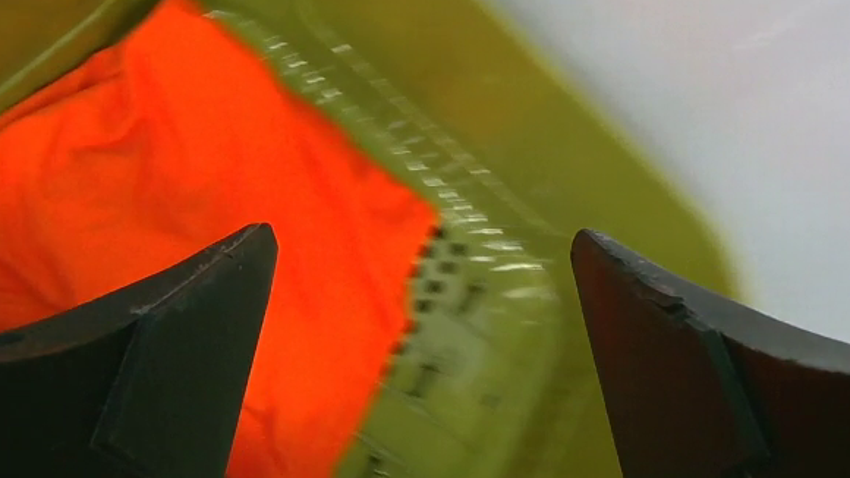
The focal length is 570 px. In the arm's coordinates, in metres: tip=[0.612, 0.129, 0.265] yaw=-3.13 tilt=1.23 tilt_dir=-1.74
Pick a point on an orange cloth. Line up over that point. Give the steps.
Orange cloth: at (167, 145)
Going straight down, the gripper lands at: (267, 303)
Gap right in the picture: about -0.061 m
Gap up in the picture: about 0.079 m
Picture right, in the arm's axes = (cos(yaw), sin(yaw)) = (cos(-3.13), sin(-3.13)) = (-1.000, -0.012)
Picture up, in the arm's axes = (-sin(yaw), cos(yaw)) = (0.012, -1.000)
Move = gap right * picture right + gap up * picture up = -0.061 * (-1.000, -0.012) + 0.079 * (0.012, -1.000) = (0.062, -0.078) m
Target = tip + move = (0.612, 0.129) + (0.062, -0.078) = (0.674, 0.051) m
Length of the move = sqrt(0.062^2 + (-0.078)^2) = 0.100 m
Lined up before the move (within 0.02 m)? 0.100 >= 0.02, so no
